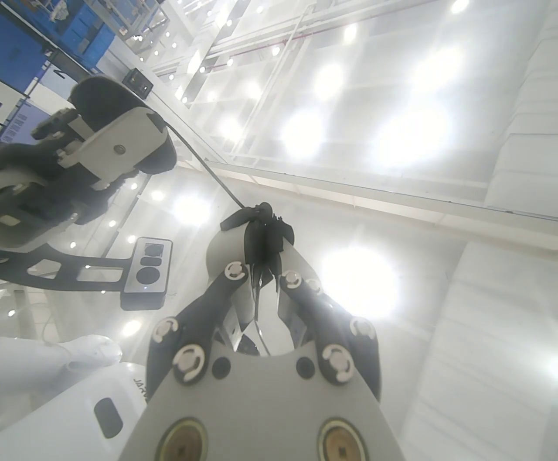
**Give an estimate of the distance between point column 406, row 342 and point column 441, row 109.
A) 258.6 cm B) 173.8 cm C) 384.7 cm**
A

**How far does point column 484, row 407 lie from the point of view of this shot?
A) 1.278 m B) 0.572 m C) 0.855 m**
A

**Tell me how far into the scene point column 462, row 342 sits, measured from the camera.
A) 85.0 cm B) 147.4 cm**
B

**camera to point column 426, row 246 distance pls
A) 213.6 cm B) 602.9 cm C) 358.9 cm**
A

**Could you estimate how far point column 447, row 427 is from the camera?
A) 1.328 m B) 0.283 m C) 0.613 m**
A

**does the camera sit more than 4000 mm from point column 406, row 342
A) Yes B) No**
B

